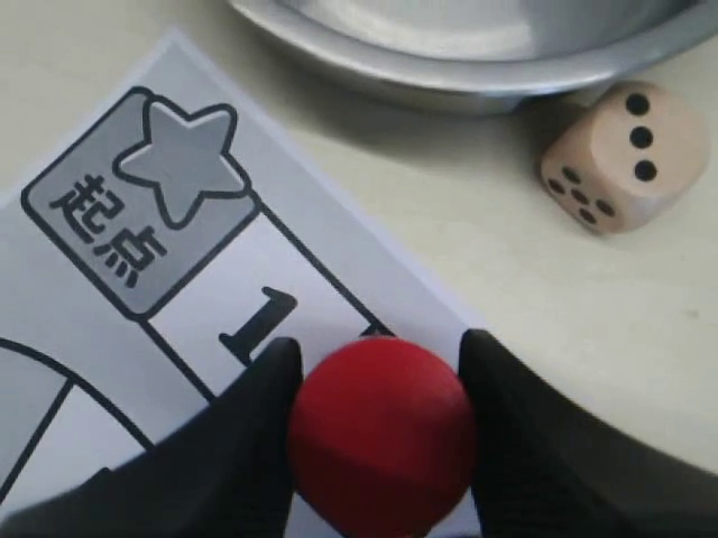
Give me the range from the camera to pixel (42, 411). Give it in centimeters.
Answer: About 15.2cm.
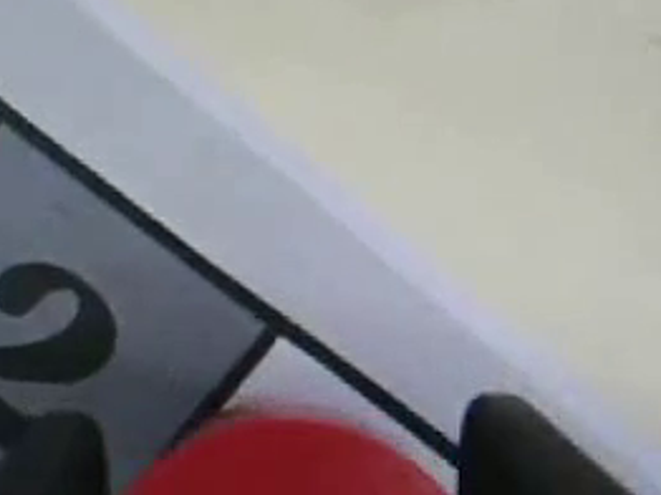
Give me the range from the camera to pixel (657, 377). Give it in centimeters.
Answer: About 16.3cm.
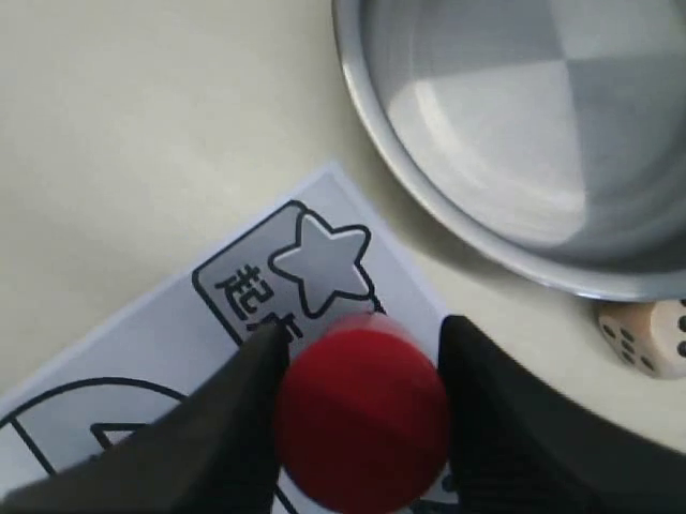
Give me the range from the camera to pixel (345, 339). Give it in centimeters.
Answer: About 9.8cm.
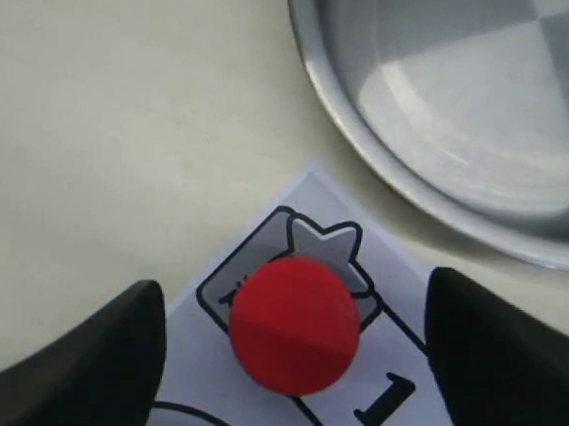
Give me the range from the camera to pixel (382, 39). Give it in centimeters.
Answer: About 18.2cm.
